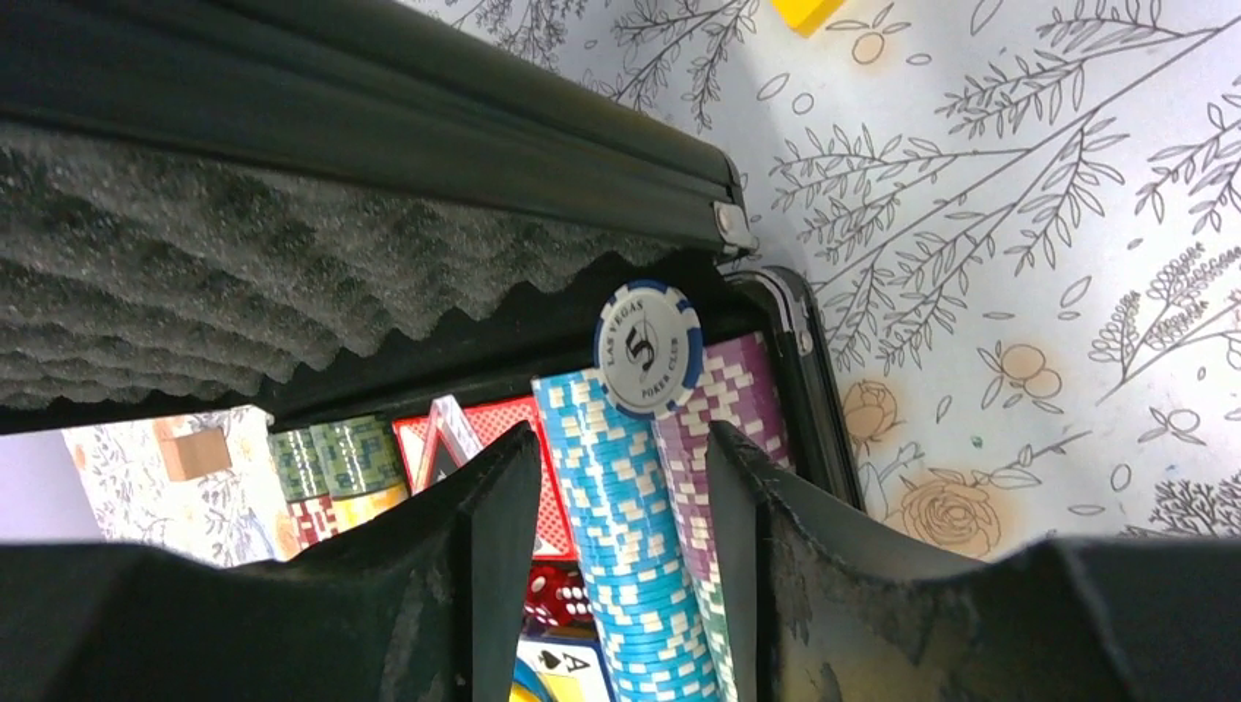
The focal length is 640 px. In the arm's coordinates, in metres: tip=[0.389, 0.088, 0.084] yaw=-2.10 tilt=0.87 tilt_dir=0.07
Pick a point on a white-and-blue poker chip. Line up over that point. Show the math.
White-and-blue poker chip: pixel (649, 329)
Going straight down, the gripper lands at: (676, 411)
Gap right in the image ≈ -0.010 m
Gap up in the image ≈ 0.021 m
Image right, in the arm's axes = (cos(yaw), sin(yaw)) = (cos(-2.10), sin(-2.10)) = (-0.505, -0.863)
Image up, in the arm's axes = (-sin(yaw), cos(yaw)) = (0.863, -0.505)
Move = gap right · image right + gap up · image up = -0.010 · (-0.505, -0.863) + 0.021 · (0.863, -0.505) = (0.023, -0.002) m
Target = tip + move = (0.389, 0.088) + (0.023, -0.002) = (0.412, 0.086) m
Length of the move = √(0.023² + (-0.002)²) = 0.023 m
Already lined up (within 0.02 m)? 0.023 ≥ 0.02, so no
